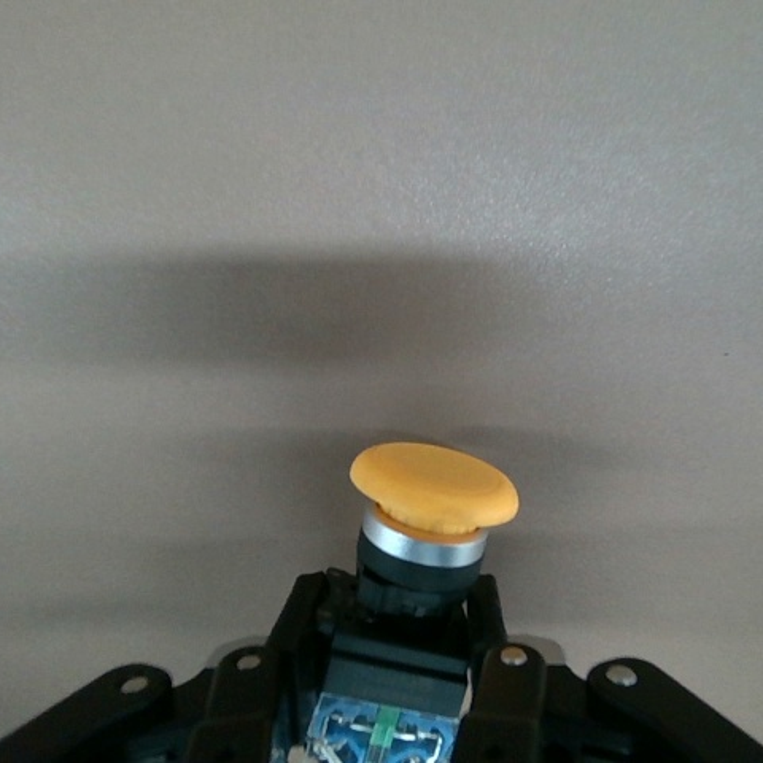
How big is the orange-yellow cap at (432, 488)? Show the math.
Actual span ≈ 4.0 cm
Endpoints: (351, 468), (516, 510)
Span in the image = √((516 - 351)² + (510 - 468)²) = 170 px
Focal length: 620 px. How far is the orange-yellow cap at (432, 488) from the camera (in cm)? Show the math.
Distance = focal length · actual span / span in the image = 620 · 4.0 / 170 = 14.6 cm
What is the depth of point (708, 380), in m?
0.172
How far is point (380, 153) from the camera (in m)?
0.160
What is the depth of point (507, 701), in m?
0.101
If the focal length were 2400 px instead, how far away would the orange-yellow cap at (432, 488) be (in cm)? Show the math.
Distance = focal length · actual span / span in the image = 2400 · 4.0 / 170 = 56.5 cm
